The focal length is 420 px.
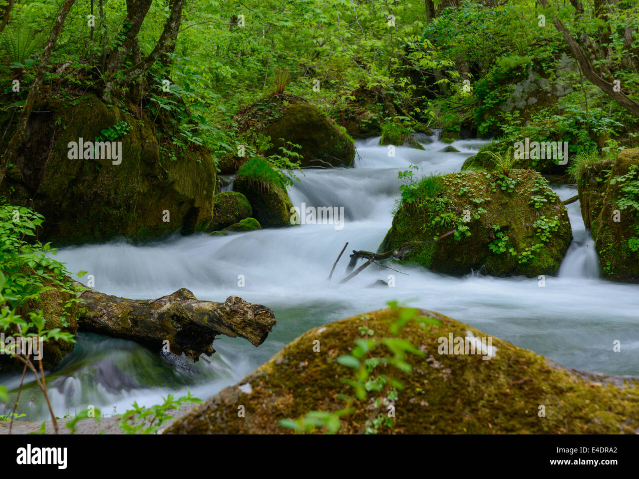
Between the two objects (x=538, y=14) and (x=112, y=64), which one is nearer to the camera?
(x=112, y=64)

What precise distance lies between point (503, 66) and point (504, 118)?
1.87 meters

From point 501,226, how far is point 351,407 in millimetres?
7165

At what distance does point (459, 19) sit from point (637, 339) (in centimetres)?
1480

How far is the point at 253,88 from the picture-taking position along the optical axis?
18.5m

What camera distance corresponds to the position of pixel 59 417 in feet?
11.3

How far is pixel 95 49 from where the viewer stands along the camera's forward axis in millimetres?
6647

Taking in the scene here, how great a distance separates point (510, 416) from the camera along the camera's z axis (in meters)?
1.43

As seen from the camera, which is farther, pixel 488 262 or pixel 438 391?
pixel 488 262

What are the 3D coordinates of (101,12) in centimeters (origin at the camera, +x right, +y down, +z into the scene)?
(-351, -365, 681)

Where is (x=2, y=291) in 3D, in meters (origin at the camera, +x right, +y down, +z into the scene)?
(-2.46, 0.40, 3.29)

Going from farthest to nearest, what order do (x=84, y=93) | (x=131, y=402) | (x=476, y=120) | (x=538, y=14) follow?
(x=476, y=120) → (x=538, y=14) → (x=84, y=93) → (x=131, y=402)

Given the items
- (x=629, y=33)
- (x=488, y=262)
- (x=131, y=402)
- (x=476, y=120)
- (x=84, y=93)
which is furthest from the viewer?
(x=476, y=120)

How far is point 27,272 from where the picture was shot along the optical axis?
3.85 metres

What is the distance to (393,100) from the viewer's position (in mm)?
17972

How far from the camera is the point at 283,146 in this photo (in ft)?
41.5

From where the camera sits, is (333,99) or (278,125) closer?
(278,125)

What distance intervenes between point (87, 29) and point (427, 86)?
633 inches

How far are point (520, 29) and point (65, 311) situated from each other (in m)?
15.1

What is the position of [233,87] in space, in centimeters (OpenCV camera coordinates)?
(-384, -677, 1885)

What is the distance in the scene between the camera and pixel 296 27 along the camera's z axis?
1211cm

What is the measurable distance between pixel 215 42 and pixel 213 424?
15.0 metres

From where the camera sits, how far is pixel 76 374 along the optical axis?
12.7 ft
